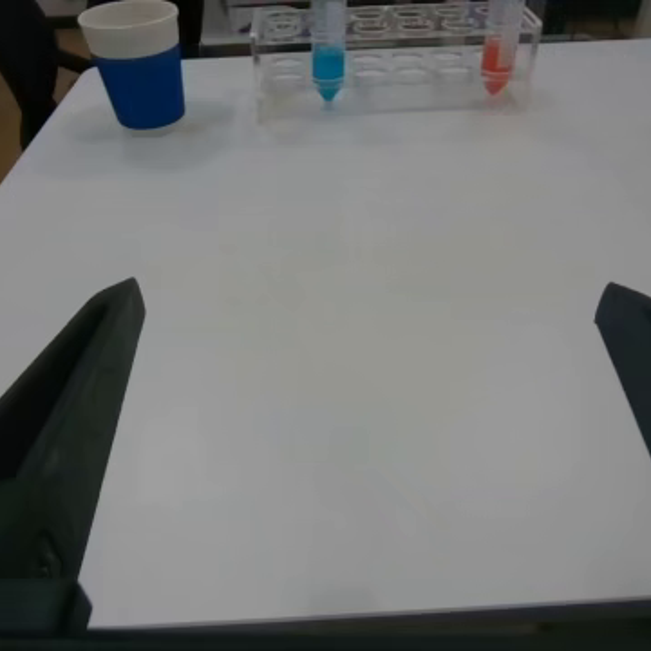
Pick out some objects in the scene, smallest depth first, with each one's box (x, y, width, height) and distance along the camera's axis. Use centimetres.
- blue and white cup: [78, 0, 106, 132], 44.4 cm
- test tube: [311, 0, 34, 103], 48.4 cm
- test tube: [481, 0, 43, 96], 49.8 cm
- clear plastic tube rack: [250, 0, 292, 121], 58.1 cm

